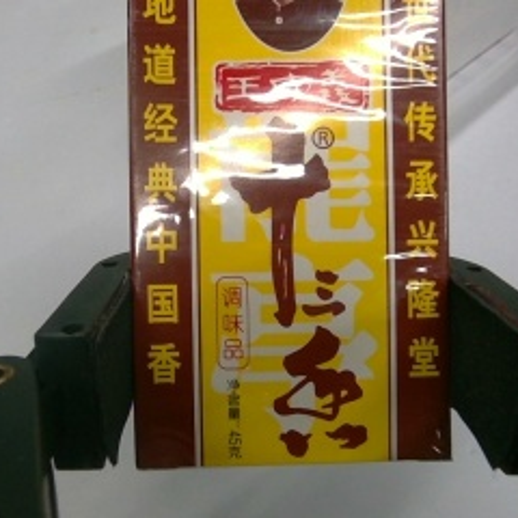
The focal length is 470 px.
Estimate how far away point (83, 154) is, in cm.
25.5
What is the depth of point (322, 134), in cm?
8.6
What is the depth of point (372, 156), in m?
0.086
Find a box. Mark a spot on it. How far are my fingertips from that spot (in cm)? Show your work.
Where the fingertips would meet: pixel (279, 290), depth ≈ 11.4 cm
Box: pixel (288, 91), depth ≈ 8.6 cm
Ahead = object depth − fingertip depth = 8.6 − 11.4 = -2.8 cm
Right of the fingertips ≈ -0.1 cm
Down from the fingertips ≈ -3.8 cm
Distance = √(ahead² + right² + down²) = √((-2.8)² + (-0.1)² + (-3.8)²) = 4.7 cm
